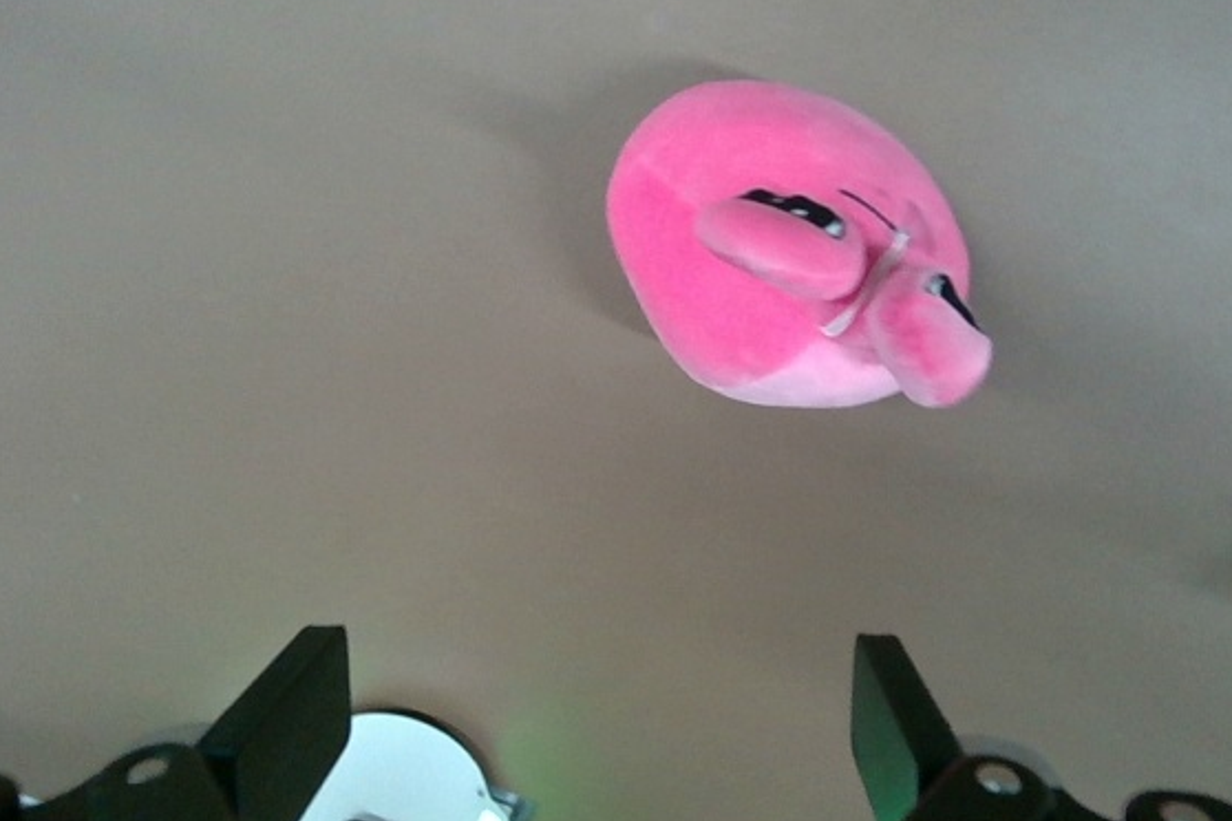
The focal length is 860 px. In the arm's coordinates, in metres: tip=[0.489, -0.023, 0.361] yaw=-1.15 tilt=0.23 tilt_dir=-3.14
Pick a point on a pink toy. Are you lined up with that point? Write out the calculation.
Pink toy: at (793, 254)
Where the gripper would land: (679, 352)
Gap right in the image ≈ 0.045 m
Gap up in the image ≈ 0.056 m
Image right, in the arm's axes = (cos(yaw), sin(yaw)) = (cos(-1.15), sin(-1.15)) = (0.408, -0.913)
Image up, in the arm's axes = (-sin(yaw), cos(yaw)) = (0.913, 0.408)
Move = gap right × image right + gap up × image up = 0.045 × (0.408, -0.913) + 0.056 × (0.913, 0.408) = (0.069, -0.018) m
Target = tip + move = (0.489, -0.023) + (0.069, -0.018) = (0.558, -0.041) m
Distance to move = √(0.069² + (-0.018)²) = 0.071 m
Lined up (within 0.02 m)? 0.071 ≥ 0.02, so no
